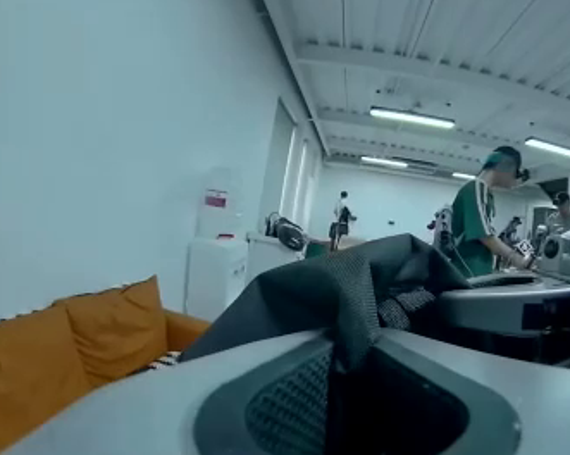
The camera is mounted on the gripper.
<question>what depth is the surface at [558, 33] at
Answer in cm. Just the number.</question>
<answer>103.7</answer>
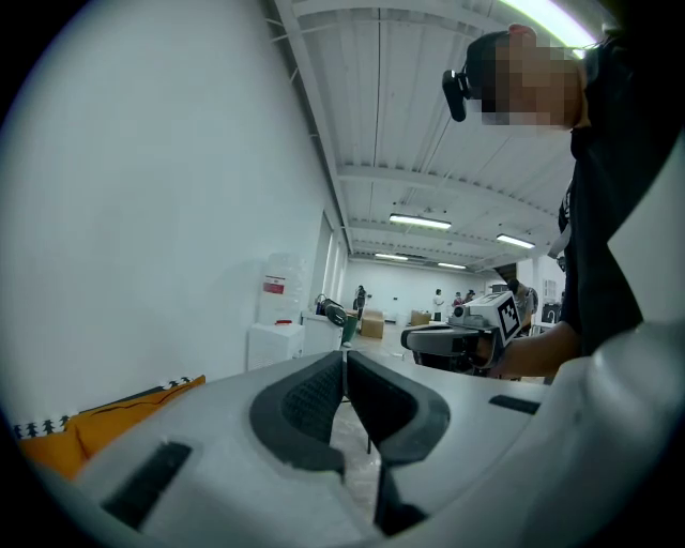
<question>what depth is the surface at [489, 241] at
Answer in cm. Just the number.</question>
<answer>341.8</answer>
